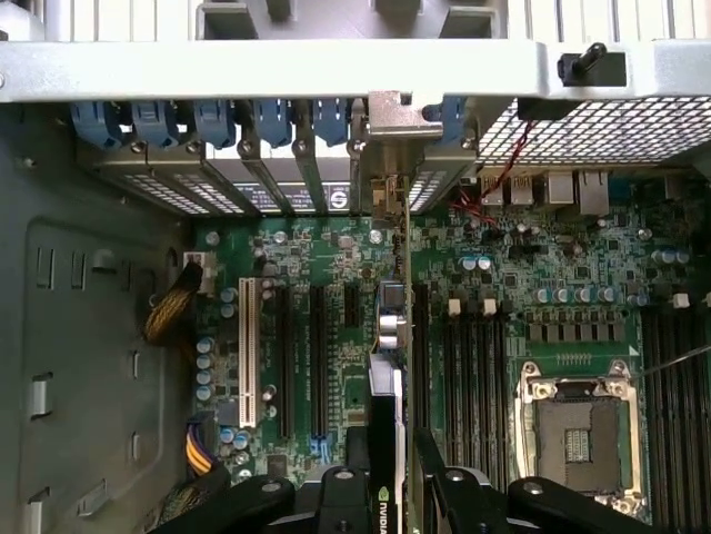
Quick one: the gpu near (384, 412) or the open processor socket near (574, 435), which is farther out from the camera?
The farther one is the open processor socket.
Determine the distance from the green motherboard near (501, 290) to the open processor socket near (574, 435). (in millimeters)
Roughly 98 mm in a straight line.
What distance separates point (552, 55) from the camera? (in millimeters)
Estimated at 124 mm.
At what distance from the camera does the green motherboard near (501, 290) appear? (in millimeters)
Estimated at 270 mm.
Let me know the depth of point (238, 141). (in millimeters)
Point (238, 141) sits about 163 mm away.
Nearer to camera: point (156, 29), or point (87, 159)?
Going with point (87, 159).
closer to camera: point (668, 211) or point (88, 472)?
That's point (88, 472).
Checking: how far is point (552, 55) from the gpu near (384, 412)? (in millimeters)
~114 mm
